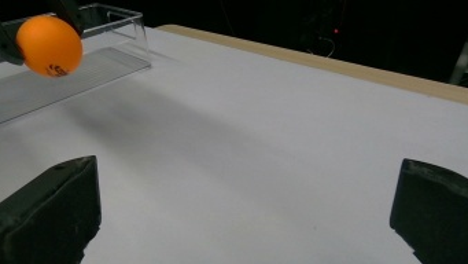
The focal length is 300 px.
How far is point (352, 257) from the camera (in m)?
0.185
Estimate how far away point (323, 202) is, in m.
0.222
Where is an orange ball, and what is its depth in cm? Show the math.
Pixel: (48, 40)
Endpoints: (49, 15), (49, 76)
Apparent span = 76 − 15 = 61 px
Actual span ≈ 4.0 cm
Depth = focal length × actual span ÷ apparent span = 300 × 4.0 ÷ 61 = 19.7 cm
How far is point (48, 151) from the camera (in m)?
0.304
